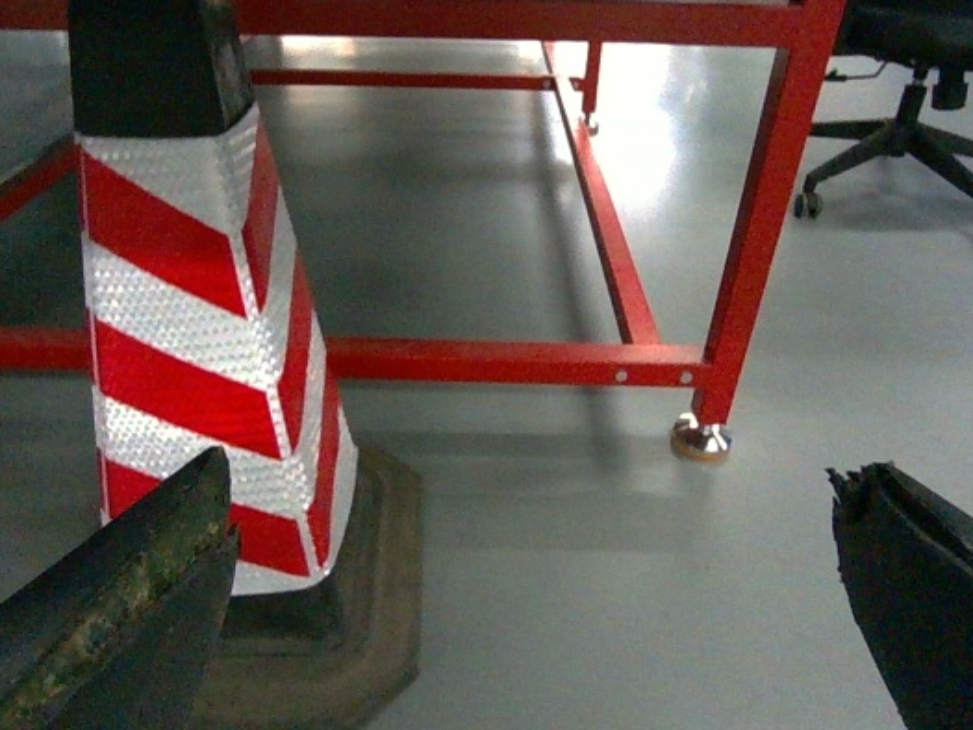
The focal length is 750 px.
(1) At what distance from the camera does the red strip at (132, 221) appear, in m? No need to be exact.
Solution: It's 0.53 metres away.
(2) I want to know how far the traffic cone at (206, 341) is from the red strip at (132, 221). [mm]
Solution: The distance is about 104 millimetres.
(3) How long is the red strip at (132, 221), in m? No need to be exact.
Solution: I'd put the red strip at (132, 221) at 0.12 metres.
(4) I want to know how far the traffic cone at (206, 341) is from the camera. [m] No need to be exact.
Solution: Estimated at 0.57 metres.
